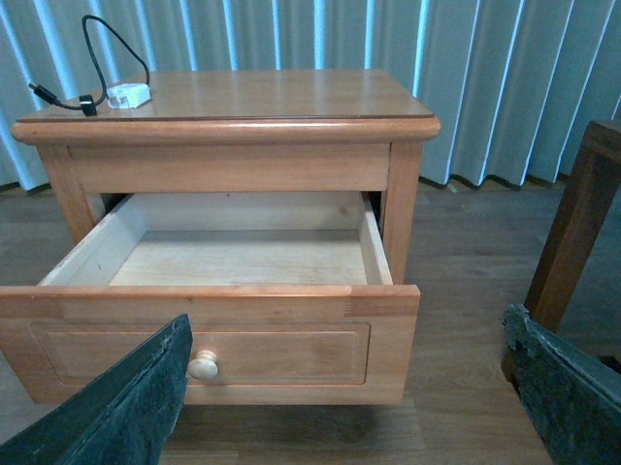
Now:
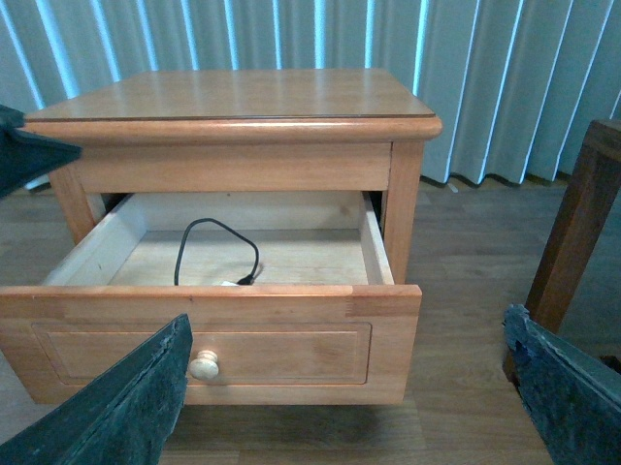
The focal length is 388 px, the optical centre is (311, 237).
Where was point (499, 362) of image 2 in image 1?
[498, 362]
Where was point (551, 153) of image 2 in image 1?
[550, 154]
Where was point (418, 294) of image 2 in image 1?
[417, 294]
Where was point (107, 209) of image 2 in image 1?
[106, 210]
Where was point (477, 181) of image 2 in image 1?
[477, 183]
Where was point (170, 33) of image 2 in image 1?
[169, 33]
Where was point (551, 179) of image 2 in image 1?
[552, 181]
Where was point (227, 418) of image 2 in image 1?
[226, 419]
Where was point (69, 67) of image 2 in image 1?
[69, 67]
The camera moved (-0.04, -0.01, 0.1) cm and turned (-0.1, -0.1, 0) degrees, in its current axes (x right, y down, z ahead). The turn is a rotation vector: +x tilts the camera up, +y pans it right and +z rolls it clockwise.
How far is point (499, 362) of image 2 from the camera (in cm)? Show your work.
Same point in image 1: (498, 362)
Lens distortion: small
Corrected for the turn = (498, 362) rotated by (0.1, 0.1, 0) degrees = (499, 361)
Shift in y = 361 - 362 = -1 px, too small to triangulate
Depth ≈ 73.1 cm
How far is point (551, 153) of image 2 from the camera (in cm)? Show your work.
Same point in image 1: (550, 154)
Lens distortion: small
Corrected for the turn = (550, 154) rotated by (0.1, 0.1, 0) degrees = (551, 153)
Shift in x = 551 - 551 = 0 px, too small to triangulate
Depth ≈ 136.5 cm
